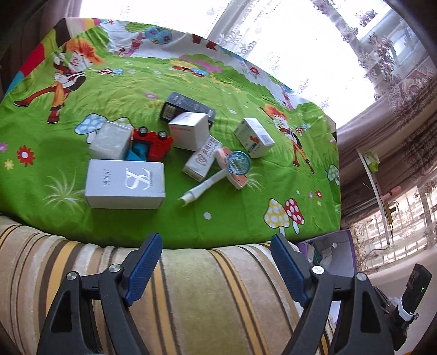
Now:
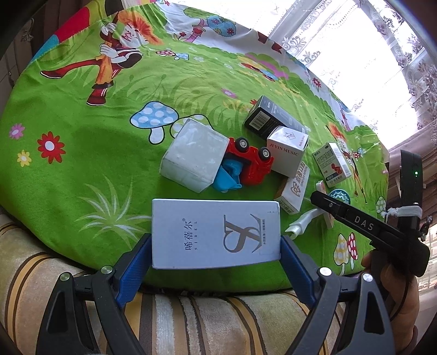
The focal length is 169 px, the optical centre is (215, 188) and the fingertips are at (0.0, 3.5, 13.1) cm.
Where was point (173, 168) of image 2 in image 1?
[95, 154]
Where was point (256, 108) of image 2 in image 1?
[164, 102]
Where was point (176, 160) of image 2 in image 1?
[95, 149]
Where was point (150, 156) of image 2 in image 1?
[86, 152]
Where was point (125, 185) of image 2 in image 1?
[71, 173]
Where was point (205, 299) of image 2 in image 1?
[125, 248]
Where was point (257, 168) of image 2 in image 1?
[157, 147]
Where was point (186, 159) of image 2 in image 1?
[101, 147]
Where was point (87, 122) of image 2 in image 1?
[47, 135]
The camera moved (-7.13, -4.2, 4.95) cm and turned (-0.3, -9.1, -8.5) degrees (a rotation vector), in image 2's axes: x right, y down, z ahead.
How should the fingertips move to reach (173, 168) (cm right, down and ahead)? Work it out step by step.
Match in image 1: (95, 154)
Lens distortion: too large to triangulate
Depth by eye: about 12.1 cm
Right of the camera = (x - centre x) * depth / focal length = (173 - 215) * 12.1 / 169 = -3.0 cm
Down from the camera = (y - centre y) * depth / focal length = (168 - 188) * 12.1 / 169 = -1.4 cm
From the fingertips = (right, down, depth) - fingertips = (-3.0, -1.4, 12.1) - (0.0, 3.5, 13.1) = (-3.0, -4.9, -1.0) cm
If I closed now, would that point be between the fingertips? no
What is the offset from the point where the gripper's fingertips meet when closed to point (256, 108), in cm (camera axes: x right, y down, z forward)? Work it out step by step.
Match in image 1: (164, 102)
Lens distortion: too large to triangulate
Depth by eye: about 18.6 cm
Right of the camera: about 5.0 cm
Down from the camera: about -9.9 cm
From the fingertips = (right, down, depth) - fingertips = (5.0, -9.9, 18.6) - (0.0, 3.5, 13.1) = (5.0, -13.4, 5.5) cm
If I closed now, would that point be between the fingertips? no
